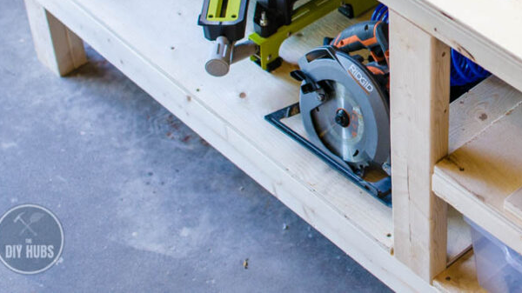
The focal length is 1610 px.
**Quick check: width of the circular saw seen at (348, 104)? (in metres)**
0.26 m

